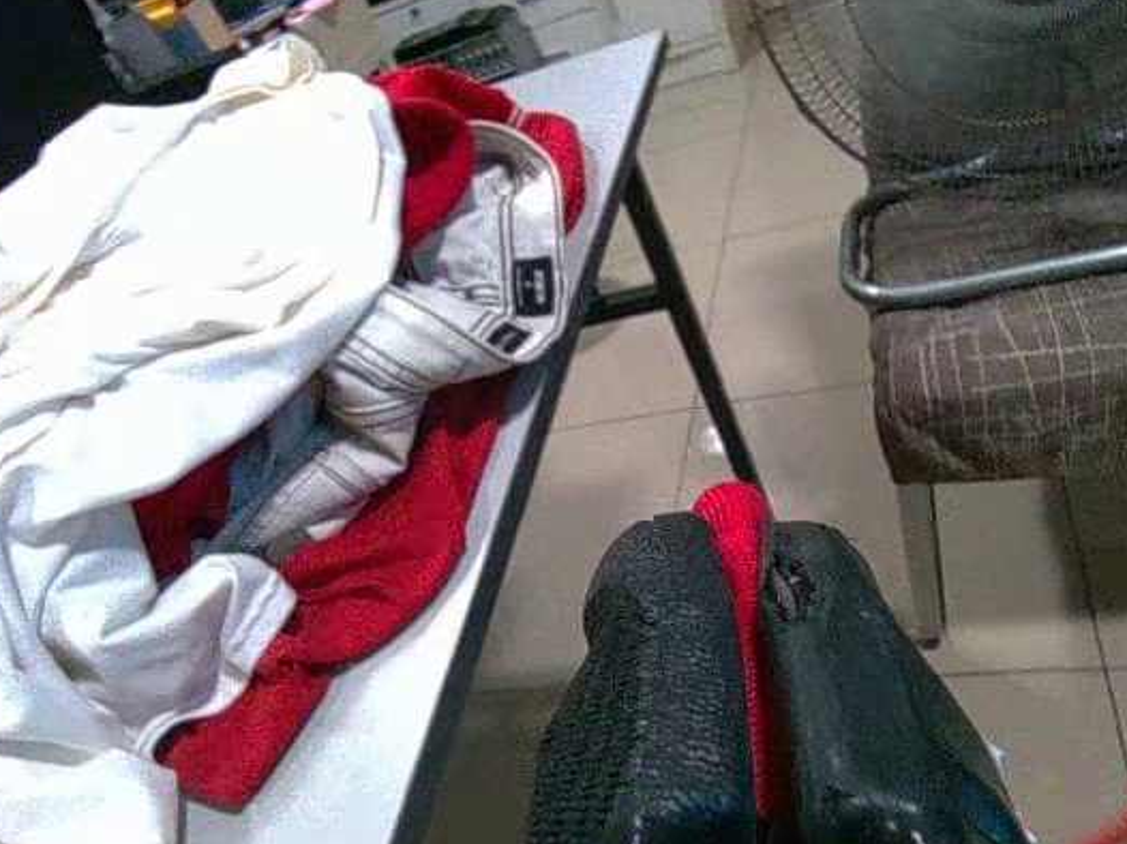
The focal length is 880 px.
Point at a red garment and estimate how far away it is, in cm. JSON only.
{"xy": [365, 581], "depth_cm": 36.1}
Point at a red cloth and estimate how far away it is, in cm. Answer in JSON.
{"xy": [735, 513], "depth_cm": 9.6}
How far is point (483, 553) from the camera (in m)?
0.366
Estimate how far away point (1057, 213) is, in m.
0.924
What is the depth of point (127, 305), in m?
0.350
